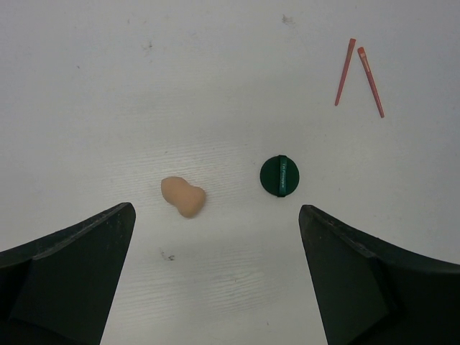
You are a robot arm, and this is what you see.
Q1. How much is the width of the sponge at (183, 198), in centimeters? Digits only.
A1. 3.1

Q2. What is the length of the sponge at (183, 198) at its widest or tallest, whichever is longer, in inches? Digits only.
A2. 2.2

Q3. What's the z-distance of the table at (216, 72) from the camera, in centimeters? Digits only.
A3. 37.1

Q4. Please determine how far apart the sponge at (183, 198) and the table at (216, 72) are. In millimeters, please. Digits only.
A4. 174

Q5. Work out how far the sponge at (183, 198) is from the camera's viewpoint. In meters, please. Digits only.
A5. 0.317

